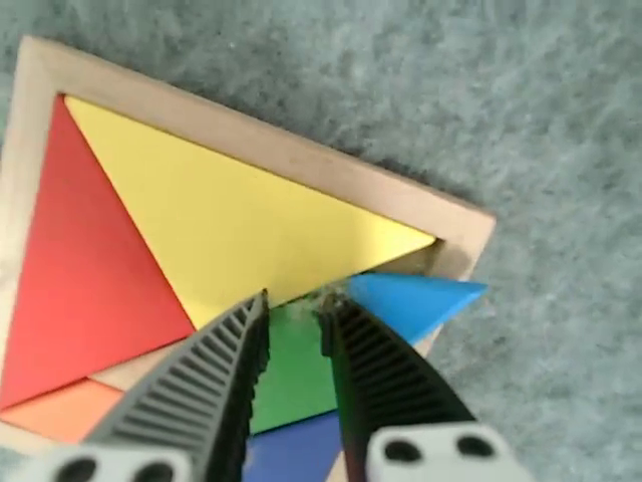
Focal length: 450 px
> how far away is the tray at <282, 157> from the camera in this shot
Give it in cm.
11.2 cm
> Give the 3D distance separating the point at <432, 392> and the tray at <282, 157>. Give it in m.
0.064 m
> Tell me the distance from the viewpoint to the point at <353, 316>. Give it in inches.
4.6 in
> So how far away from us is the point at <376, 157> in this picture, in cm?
12.4 cm
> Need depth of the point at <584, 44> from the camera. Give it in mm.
115 mm
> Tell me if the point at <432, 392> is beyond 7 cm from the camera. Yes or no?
yes
